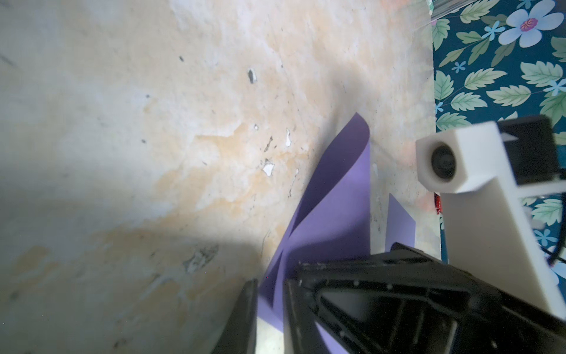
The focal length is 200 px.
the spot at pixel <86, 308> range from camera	2.4 inches.
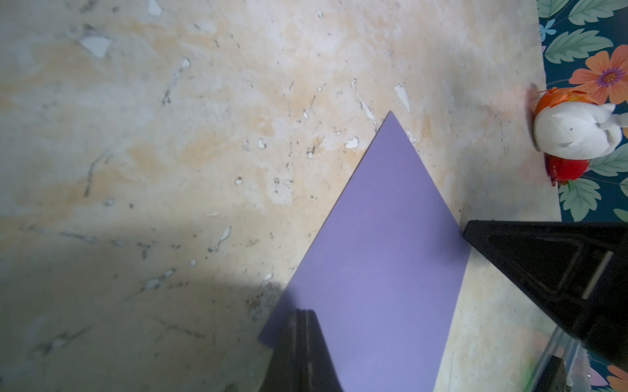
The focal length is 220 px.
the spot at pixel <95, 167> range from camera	2.7 inches.
